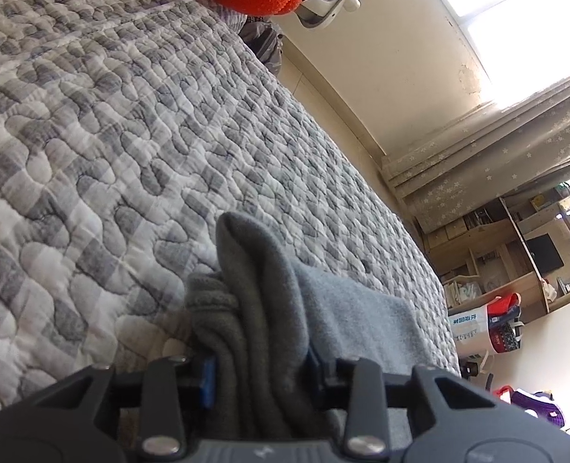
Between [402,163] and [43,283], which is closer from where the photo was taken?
[43,283]

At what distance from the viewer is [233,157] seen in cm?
26.1

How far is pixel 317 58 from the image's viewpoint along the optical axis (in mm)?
2127

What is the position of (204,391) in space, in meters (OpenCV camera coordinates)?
(-0.022, 0.045, 0.090)

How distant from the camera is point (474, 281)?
2.08m

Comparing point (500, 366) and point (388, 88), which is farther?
point (388, 88)

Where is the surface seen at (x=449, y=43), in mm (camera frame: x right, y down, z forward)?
(1103, -1259, 1904)

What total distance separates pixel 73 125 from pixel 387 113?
241.7 centimetres

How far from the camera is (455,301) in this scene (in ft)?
6.64

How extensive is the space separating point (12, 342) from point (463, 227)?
2.68 metres

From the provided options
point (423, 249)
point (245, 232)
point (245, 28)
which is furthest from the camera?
point (423, 249)

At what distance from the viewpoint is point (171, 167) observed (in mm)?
203

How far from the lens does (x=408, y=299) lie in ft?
1.35

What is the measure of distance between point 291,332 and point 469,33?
8.238 feet

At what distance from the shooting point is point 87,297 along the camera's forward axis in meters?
0.12

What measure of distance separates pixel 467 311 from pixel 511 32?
74.50 inches

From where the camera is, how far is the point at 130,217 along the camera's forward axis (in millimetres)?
160

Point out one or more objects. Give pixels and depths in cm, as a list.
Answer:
- grey garment (268, 305): 12.9 cm
- grey-and-white quilted bedspread (56, 141): 13.8 cm
